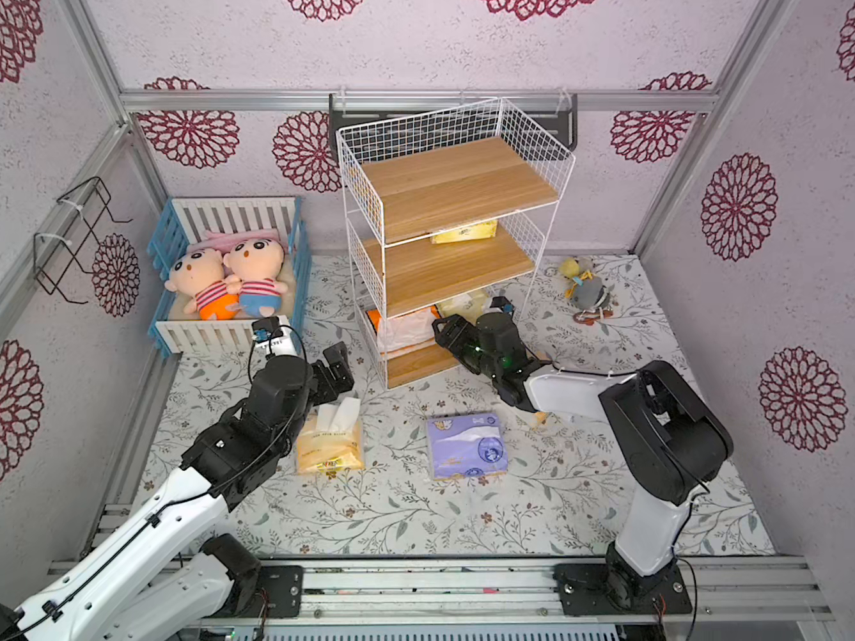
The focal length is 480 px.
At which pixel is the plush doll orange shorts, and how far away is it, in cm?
(201, 276), 102.0 cm
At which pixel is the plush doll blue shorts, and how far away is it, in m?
(258, 265), 1.009 m
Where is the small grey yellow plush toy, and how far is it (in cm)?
(587, 292), 108.6 cm
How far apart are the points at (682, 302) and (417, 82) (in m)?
0.784
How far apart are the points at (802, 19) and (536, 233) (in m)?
0.557
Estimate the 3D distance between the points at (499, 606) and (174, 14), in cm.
113.4
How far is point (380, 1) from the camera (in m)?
0.832
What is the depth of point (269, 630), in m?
0.731
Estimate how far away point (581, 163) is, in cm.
109.7
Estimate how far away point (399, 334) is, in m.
0.978
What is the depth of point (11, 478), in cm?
70.7
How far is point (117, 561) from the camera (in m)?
0.441
